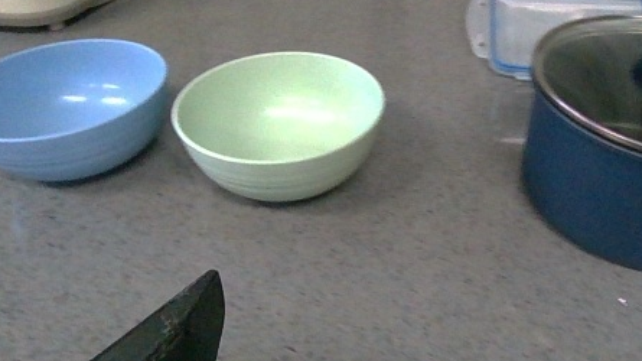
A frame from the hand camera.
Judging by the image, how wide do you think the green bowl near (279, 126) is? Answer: 4.9 inches
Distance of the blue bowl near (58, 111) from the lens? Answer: 16.7 inches
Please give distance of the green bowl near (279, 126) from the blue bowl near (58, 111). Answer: 6.5 inches
